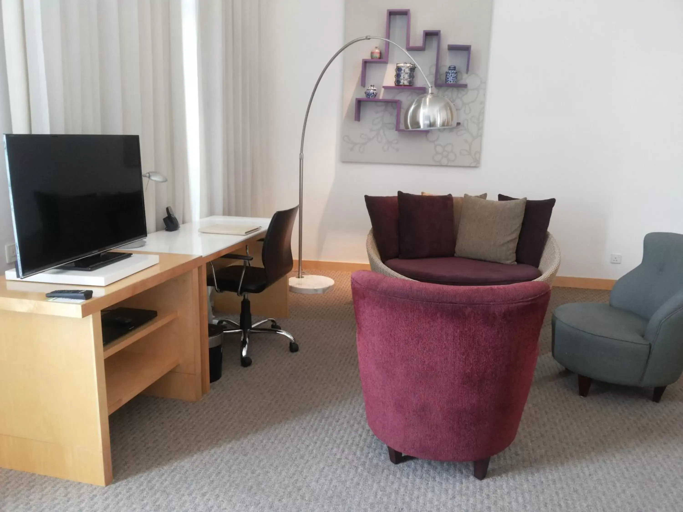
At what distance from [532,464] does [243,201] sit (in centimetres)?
310

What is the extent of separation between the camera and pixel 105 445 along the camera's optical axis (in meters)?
1.93

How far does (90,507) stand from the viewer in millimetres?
1830

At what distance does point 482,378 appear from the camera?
1.81 m

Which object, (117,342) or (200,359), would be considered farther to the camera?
(200,359)

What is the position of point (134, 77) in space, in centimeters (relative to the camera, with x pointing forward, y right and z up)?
(292, -113, 97)

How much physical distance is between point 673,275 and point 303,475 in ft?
7.10

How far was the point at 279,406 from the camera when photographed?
2561 mm

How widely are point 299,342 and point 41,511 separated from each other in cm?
176

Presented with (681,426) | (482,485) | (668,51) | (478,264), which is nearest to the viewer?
(482,485)

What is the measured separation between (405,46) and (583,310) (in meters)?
2.73

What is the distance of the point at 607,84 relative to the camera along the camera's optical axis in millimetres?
4457

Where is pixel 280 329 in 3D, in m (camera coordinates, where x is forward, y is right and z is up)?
(3.31, -0.38, -0.46)

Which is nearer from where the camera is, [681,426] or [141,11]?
[681,426]

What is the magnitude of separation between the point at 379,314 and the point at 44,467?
4.54 feet

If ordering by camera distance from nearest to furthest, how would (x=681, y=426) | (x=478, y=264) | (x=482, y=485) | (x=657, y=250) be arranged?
(x=482, y=485), (x=681, y=426), (x=657, y=250), (x=478, y=264)

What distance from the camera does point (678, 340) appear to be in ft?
8.38

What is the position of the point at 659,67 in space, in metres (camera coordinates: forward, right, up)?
(4.37, 2.59, 1.53)

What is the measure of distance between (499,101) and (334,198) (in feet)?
5.48

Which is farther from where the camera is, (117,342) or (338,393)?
(338,393)

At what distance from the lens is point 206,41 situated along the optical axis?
3.77 metres

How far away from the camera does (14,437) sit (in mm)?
2008

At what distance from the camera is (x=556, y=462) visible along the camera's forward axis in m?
2.16
